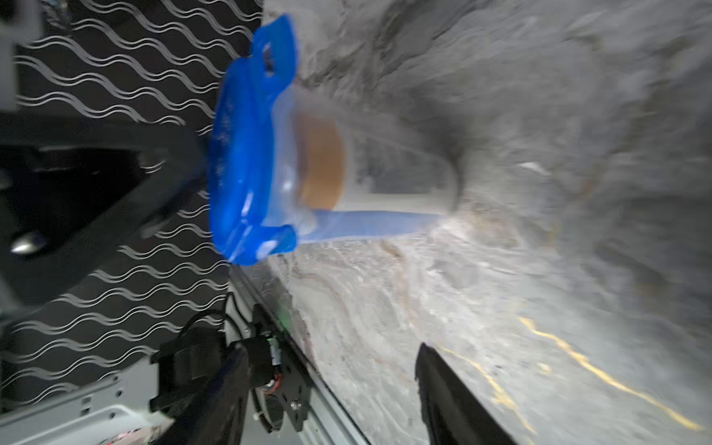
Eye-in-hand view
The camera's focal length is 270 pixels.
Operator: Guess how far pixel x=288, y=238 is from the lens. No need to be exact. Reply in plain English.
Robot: It's roughly 12 centimeters from the lens.
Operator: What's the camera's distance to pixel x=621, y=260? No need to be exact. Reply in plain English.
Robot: Estimated at 13 centimeters.
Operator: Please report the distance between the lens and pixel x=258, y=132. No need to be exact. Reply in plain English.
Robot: 10 centimeters, roughly.
